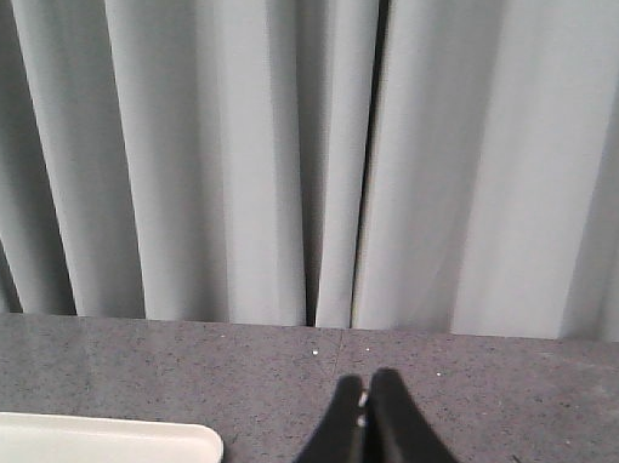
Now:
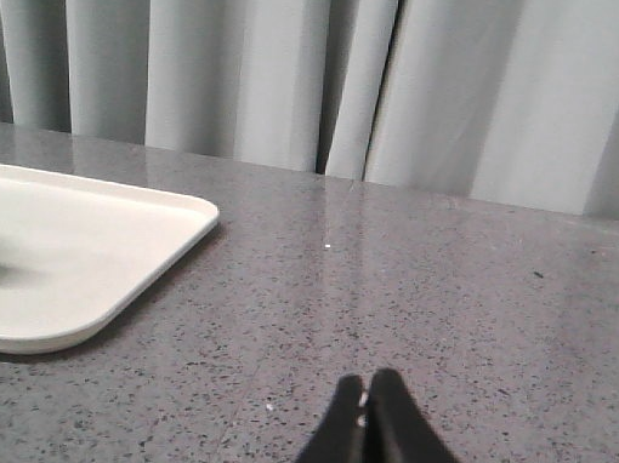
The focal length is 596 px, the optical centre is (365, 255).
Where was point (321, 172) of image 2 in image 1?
[311, 325]
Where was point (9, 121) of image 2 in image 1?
[18, 311]
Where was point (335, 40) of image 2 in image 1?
[309, 212]
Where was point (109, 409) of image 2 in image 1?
out of view
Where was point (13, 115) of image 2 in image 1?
[21, 305]
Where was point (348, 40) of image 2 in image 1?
[322, 214]
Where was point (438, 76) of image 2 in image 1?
[409, 236]
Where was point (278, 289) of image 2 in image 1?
out of view
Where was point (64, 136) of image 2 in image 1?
[71, 321]
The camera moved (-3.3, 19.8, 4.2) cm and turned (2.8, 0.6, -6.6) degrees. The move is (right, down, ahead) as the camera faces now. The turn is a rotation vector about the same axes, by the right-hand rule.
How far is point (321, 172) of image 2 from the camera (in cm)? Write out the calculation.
Match in image 1: (311, 325)
Lens distortion: small
Without the rotation = (311, 325) rotated by (-2.8, -0.6, 6.6) degrees = (295, 348)
Shift in y = 348 − 172 = 176 px
Pixels from centre = 348 − 255 = 93 px
Depth = (focal length × move down − pixels from centre × move ahead) / shift = (596 × 19.8 − 93 × 4.2) / 176 = (11800.8 − 390.6) / 176 = 11410.2 / 176 = 64.8 cm
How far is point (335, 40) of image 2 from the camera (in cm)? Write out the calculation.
Match in image 1: (309, 212)
Lens distortion: small
Without the rotation = (309, 212) rotated by (-2.8, -0.6, 6.6) degrees = (306, 235)
Shift in y = 235 − 40 = 195 px
Pixels from centre = 235 − 255 = -20 px
Depth = (focal length × move down − pixels from centre × move ahead) / shift = (596 × 19.8 − (-20) × 4.2) / 195 = (11800.8 − (-84)) / 195 = 11884.8 / 195 = 60.9 cm
